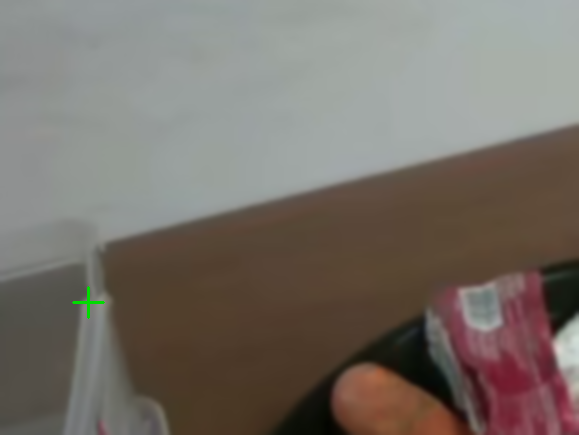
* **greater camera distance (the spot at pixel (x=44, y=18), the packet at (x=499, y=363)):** the spot at pixel (x=44, y=18)
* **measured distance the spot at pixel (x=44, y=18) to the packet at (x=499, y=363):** 355 mm
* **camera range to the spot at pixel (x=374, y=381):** 368 mm
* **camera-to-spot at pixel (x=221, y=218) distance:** 624 mm
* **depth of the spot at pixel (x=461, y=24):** 608 mm
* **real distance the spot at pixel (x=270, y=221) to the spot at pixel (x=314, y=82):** 93 mm
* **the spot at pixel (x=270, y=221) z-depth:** 607 mm
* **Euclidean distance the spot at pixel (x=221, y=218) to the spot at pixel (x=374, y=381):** 275 mm
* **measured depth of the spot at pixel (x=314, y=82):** 609 mm
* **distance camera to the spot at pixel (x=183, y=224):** 631 mm
